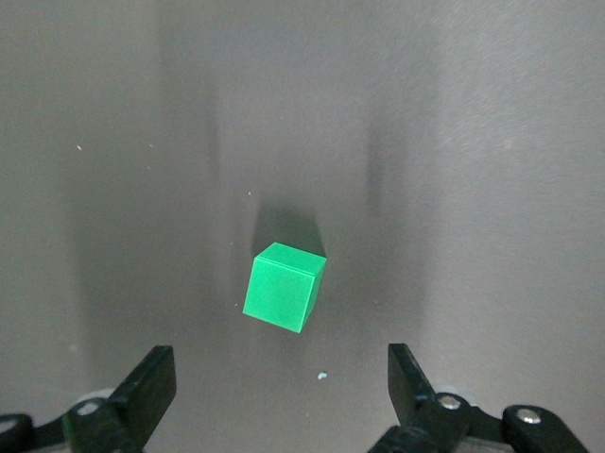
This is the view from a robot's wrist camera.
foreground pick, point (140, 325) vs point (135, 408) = Point (135, 408).
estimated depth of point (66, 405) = 298mm.
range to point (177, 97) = 219mm.
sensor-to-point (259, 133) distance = 213mm.
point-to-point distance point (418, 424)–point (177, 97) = 210mm.
